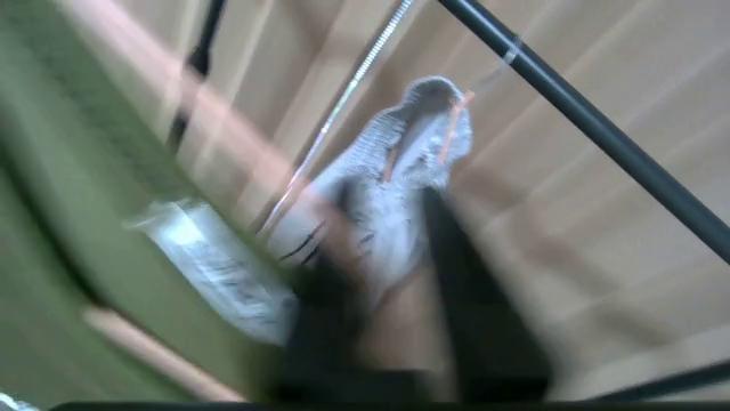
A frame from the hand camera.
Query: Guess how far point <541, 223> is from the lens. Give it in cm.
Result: 62.4 cm
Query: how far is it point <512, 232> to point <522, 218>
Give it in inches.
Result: 1.4 in
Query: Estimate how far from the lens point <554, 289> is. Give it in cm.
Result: 68.1 cm
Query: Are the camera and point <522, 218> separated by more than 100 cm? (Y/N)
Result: N
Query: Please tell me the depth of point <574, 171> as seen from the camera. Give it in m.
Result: 0.557 m
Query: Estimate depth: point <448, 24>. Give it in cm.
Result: 51.9 cm
